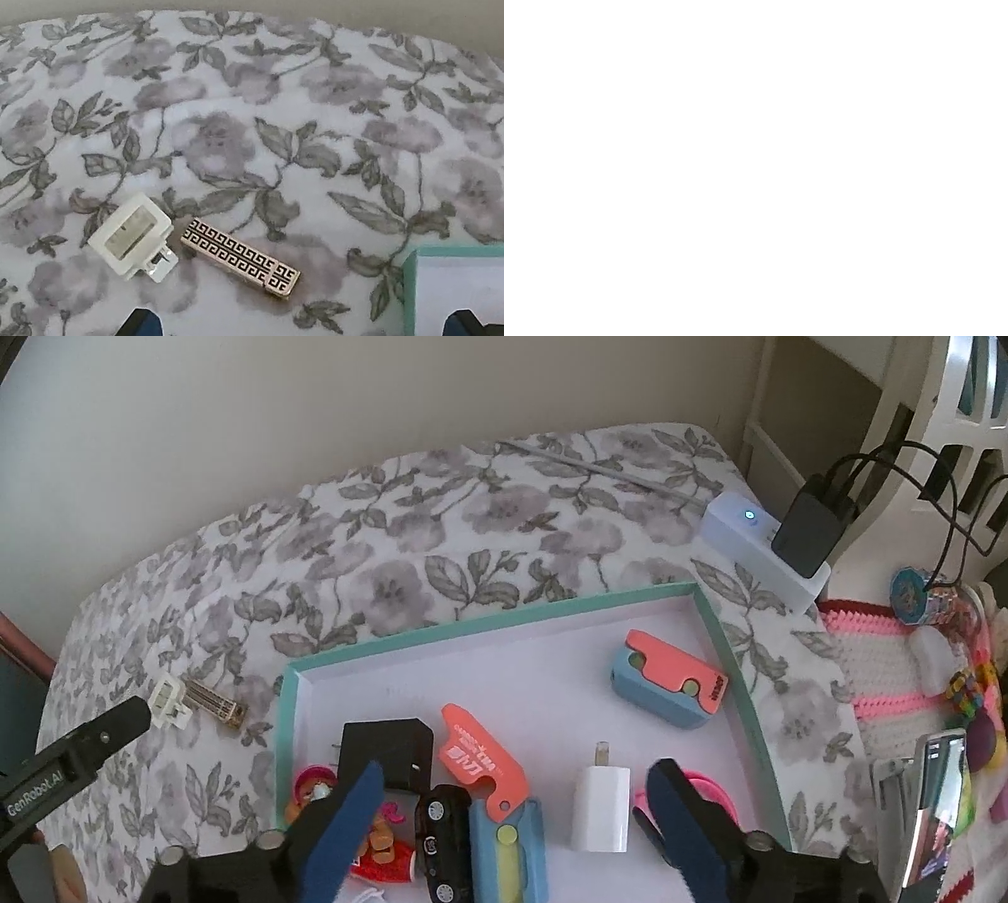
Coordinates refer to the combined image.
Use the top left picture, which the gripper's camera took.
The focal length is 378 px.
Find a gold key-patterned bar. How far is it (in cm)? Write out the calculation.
Pixel: (240, 259)
Edges: (184, 230), (294, 287)
Size in pixels = sqrt((294 - 184)**2 + (287 - 230)**2) = 124 px
Physical size ~ 8.1 cm
Distance = focal length * physical size / size in pixels = 378 * 8.1 / 124 = 24.7 cm
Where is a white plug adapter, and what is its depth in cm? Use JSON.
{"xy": [130, 241], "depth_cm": 22.5}
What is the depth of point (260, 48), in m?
0.354
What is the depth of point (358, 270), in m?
0.251
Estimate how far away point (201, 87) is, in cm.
32.4
